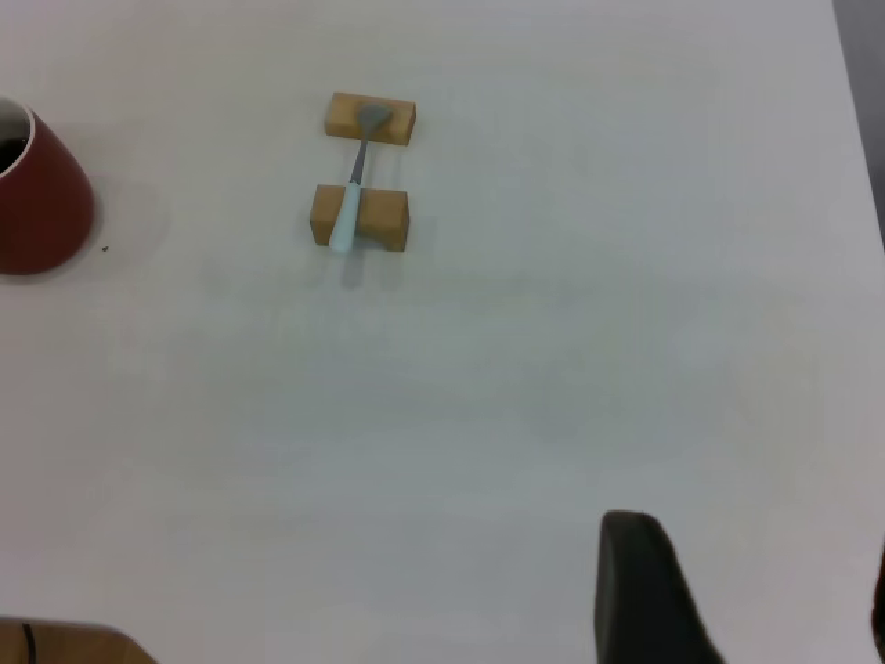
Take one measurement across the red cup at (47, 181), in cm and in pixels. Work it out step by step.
Real size ≈ 9.2 cm
Endpoints: (47, 126), (47, 270)
Apparent size = 270 - 126 = 144 px
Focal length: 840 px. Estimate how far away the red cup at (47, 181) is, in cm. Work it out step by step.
Depth = focal length × real size / apparent size = 840 × 9.2 / 144 = 53.7 cm
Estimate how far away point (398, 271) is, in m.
0.55
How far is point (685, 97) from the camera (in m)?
0.62
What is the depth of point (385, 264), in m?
0.56
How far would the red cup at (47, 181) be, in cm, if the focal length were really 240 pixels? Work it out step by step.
Depth = focal length × real size / apparent size = 240 × 9.2 / 144 = 15.3 cm
